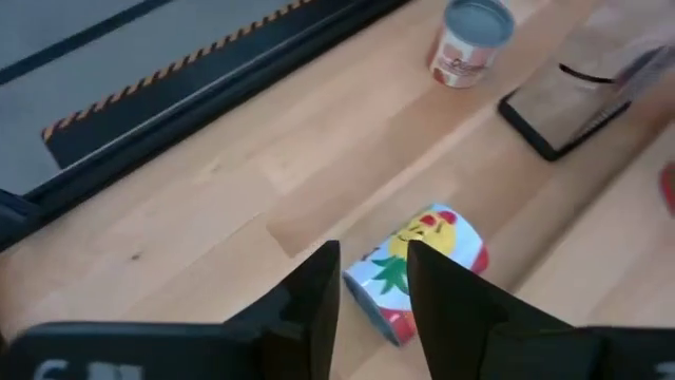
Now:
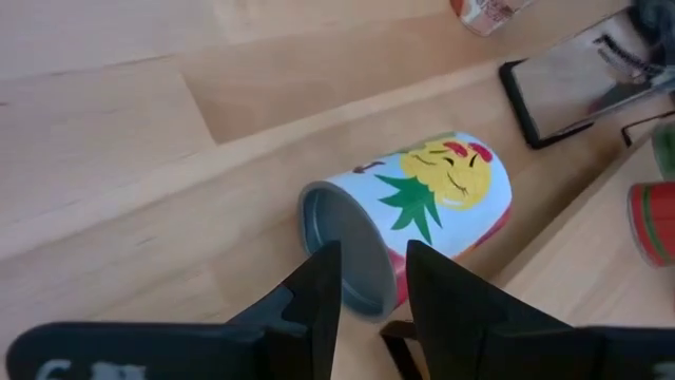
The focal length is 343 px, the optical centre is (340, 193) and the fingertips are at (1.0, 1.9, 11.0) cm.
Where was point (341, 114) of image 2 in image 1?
[364, 208]
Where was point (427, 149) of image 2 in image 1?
[409, 227]
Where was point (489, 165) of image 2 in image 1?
[454, 226]
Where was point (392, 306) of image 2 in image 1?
[401, 341]
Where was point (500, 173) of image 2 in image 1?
[464, 228]
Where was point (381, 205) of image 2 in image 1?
[372, 281]
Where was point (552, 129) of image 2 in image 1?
[559, 141]
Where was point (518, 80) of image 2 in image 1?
[516, 109]
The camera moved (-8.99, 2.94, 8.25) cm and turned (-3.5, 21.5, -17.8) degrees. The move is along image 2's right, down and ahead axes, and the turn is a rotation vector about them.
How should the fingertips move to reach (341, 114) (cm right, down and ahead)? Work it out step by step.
Match in image 1: (364, 208)
Lens distortion: small
Without the rotation = (364, 208) rotated by (3.5, -21.5, 17.8) degrees = (231, 174)
Shift in x = 231 - 341 = -110 px
Pixels from centre = 231 - 340 = -109 px
Depth = (focal length * move right - pixels from centre * move ahead) / shift = (343 * (-8.99) - (-109) * 8.25) / (-110) = (-3083.57 - (-899.25)) / (-110) = -2184.32 / (-110) = 19.9 cm
Right of the camera = (x - centre x) * depth / focal length = (341 - 340) * 19.9 / 343 = 0.1 cm
Down from the camera = (y - centre y) * depth / focal length = (114 - 193) * 19.9 / 343 = -4.6 cm
Offset = (right, down, depth) - fingertips = (0.1, -4.6, 19.9) - (1.0, 1.9, 11.0) = (-0.9, -6.5, 8.9) cm
Between the fingers? no
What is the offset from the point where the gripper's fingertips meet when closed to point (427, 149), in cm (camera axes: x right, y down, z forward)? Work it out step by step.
Match in image 1: (409, 227)
Lens distortion: small
Without the rotation = (409, 227) rotated by (3.5, -21.5, 17.8) degrees = (270, 205)
Shift in x = 270 - 427 = -157 px
Pixels from centre = 270 - 340 = -70 px
Depth = (focal length * move right - pixels from centre * move ahead) / shift = (343 * (-8.99) - (-70) * 8.25) / (-157) = (-3083.57 - (-577.5)) / (-157) = -2506.07 / (-157) = 16.0 cm
Right of the camera = (x - centre x) * depth / focal length = (427 - 340) * 16.0 / 343 = 4.1 cm
Down from the camera = (y - centre y) * depth / focal length = (149 - 193) * 16.0 / 343 = -2.1 cm
Offset = (right, down, depth) - fingertips = (4.1, -2.1, 16.0) - (1.0, 1.9, 11.0) = (3.1, -4.0, 5.0) cm
Between the fingers? no
